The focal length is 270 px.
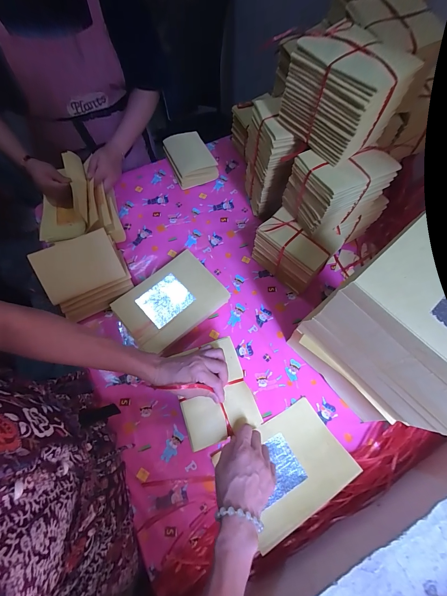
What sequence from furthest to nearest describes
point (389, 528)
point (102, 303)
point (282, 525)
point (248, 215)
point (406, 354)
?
point (248, 215) > point (102, 303) > point (282, 525) > point (389, 528) > point (406, 354)

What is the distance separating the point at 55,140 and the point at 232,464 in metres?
0.926

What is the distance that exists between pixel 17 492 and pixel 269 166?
62.4 cm

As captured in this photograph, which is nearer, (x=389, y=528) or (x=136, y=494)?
(x=389, y=528)

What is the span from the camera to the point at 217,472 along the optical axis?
1.236 feet

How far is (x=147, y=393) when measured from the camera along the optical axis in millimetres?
576

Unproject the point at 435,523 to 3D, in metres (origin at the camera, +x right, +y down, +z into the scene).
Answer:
(0.312, 0.331, 0.391)

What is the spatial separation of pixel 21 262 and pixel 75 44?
1.535m

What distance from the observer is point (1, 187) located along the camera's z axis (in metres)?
1.486

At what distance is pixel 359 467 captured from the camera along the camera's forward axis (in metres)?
0.497

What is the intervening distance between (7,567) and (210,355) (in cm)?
31.0

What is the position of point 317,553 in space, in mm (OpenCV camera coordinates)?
(157, 425, 442)

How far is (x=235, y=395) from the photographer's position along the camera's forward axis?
1.524 feet

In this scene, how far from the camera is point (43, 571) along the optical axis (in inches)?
7.98

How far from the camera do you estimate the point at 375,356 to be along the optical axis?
0.364 meters

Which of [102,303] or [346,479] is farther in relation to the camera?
[102,303]

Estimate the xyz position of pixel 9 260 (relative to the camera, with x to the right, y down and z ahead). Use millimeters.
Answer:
(-1353, -234, 1677)

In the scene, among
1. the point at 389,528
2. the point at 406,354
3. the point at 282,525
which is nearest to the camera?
the point at 406,354

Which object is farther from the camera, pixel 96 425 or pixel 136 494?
pixel 136 494

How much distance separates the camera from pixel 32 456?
0.749ft

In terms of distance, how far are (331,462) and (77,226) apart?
2.517 ft

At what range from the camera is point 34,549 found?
199 mm

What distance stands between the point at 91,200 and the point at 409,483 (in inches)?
35.53
